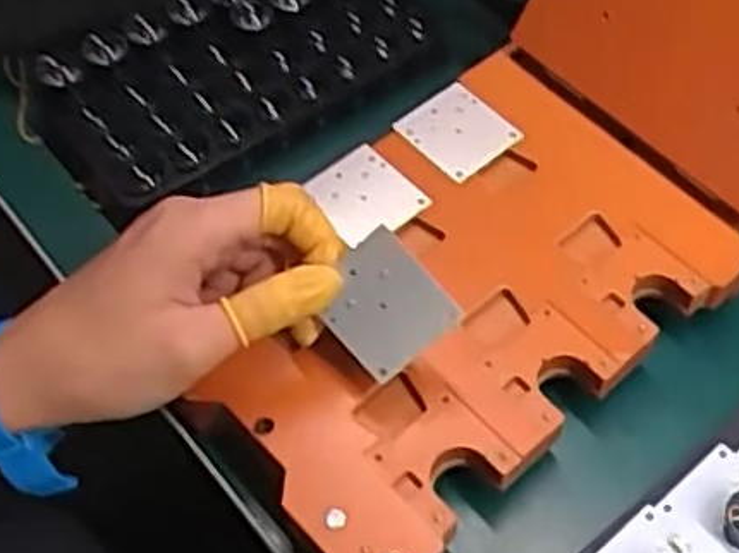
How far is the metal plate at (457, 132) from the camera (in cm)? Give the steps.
Opposite edges: (392, 125), (523, 136)
Actual size ≈ 6.4 cm
Apparent size = sqrt((523 - 392)^2 + (136 - 125)^2) = 131 px
Focal length ≈ 1020 px
Distance from the camera = focal length * actual size / apparent size = 1020 * 6.4 / 131 = 49.8 cm
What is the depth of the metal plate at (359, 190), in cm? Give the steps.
Opposite edges: (338, 233), (410, 180)
Actual size ≈ 4.1 cm
Apparent size = sqrt((410 - 338)^2 + (233 - 180)^2) = 89 px
Distance from the camera = focal length * actual size / apparent size = 1020 * 4.1 / 89 = 47.0 cm
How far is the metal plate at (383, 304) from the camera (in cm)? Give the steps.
Opposite edges: (346, 252), (429, 346)
Actual size ≈ 4.9 cm
Apparent size = sqrt((429 - 346)^2 + (346 - 252)^2) = 125 px
Distance from the camera = focal length * actual size / apparent size = 1020 * 4.9 / 125 = 40.0 cm
